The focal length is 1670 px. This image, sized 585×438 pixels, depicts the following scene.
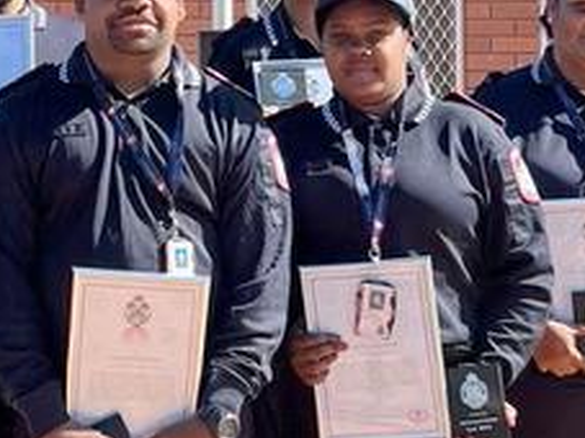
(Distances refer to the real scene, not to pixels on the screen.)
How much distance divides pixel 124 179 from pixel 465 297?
841mm

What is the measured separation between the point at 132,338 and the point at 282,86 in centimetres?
118

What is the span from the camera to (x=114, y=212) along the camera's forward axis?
3453 mm

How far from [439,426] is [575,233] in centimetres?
62

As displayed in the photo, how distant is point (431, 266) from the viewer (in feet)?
12.1

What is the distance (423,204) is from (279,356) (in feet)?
1.60

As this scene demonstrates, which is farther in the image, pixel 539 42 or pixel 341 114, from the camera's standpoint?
pixel 539 42

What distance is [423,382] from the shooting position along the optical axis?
12.0ft

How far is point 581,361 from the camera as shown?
3.94 metres

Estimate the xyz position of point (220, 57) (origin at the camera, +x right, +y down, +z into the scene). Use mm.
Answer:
(-203, -452, 4708)

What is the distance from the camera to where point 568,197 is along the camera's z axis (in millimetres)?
4022

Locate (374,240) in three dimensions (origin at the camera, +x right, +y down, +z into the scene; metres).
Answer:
(0.18, 0.05, 3.67)

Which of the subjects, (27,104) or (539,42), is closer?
(27,104)

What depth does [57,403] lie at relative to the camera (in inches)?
134

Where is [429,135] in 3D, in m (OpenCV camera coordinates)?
(0.30, -0.18, 3.76)

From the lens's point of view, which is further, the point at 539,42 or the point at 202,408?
the point at 539,42

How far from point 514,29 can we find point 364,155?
21.9 feet

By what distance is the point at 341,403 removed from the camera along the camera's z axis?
3707mm

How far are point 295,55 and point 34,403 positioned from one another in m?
1.58

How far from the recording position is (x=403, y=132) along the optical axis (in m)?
3.76

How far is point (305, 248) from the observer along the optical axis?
3.76m
